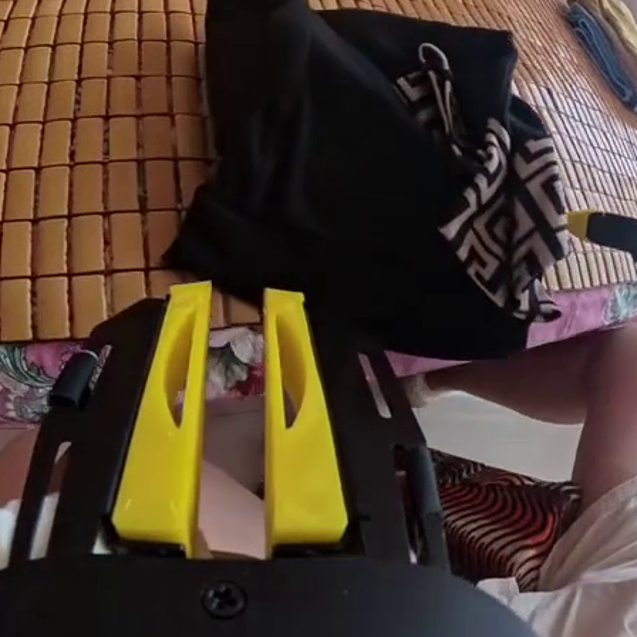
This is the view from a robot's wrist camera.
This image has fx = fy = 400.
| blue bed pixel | blue bed not visible |
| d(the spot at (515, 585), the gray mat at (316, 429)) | gray mat not found |
